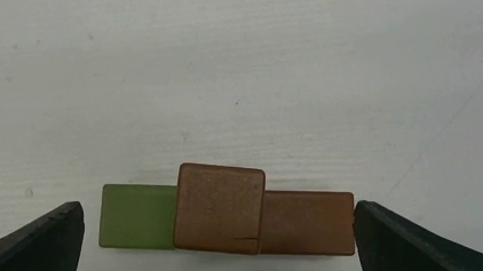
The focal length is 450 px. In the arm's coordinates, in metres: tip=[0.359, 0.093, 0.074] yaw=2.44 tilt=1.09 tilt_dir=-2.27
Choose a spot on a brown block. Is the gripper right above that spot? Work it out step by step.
Brown block: pixel (220, 198)
Where the gripper would land: (221, 203)
Offset right in the picture ≈ 0.000 m
Offset up in the picture ≈ 0.001 m
Picture right, in the arm's axes = (cos(yaw), sin(yaw)) = (cos(2.44), sin(2.44)) = (-0.764, 0.645)
Picture up, in the arm's axes = (-sin(yaw), cos(yaw)) = (-0.645, -0.764)
Move = offset right * picture right + offset up * picture up = 0.000 * (-0.764, 0.645) + 0.001 * (-0.645, -0.764) = (-0.001, -0.001) m
Goal = tip + move = (0.359, 0.093) + (-0.001, -0.001) = (0.358, 0.092) m
Distance to move = sqrt((-0.001)^2 + (-0.001)^2) = 0.001 m
Lined up (within 0.02 m)? 0.001 < 0.02, so yes
